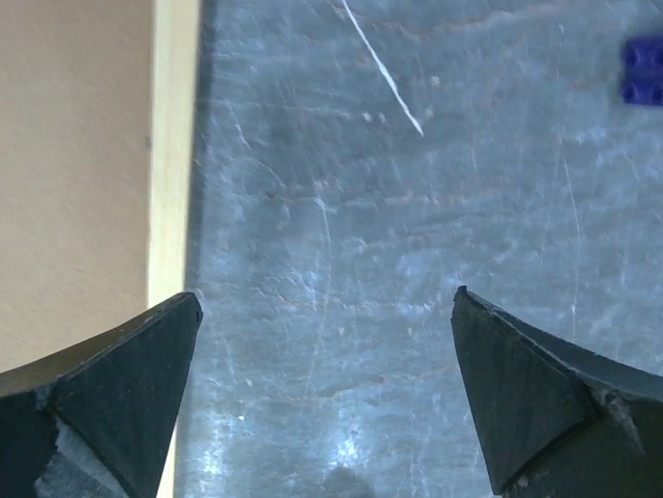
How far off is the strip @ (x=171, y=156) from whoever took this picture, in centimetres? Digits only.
18.8

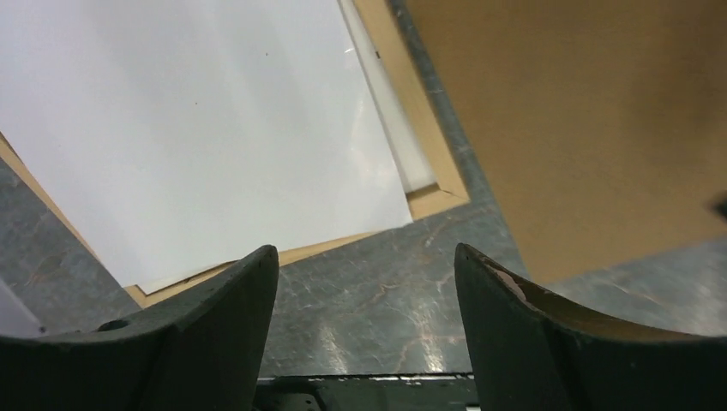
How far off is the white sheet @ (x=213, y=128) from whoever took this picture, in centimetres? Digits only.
27.4

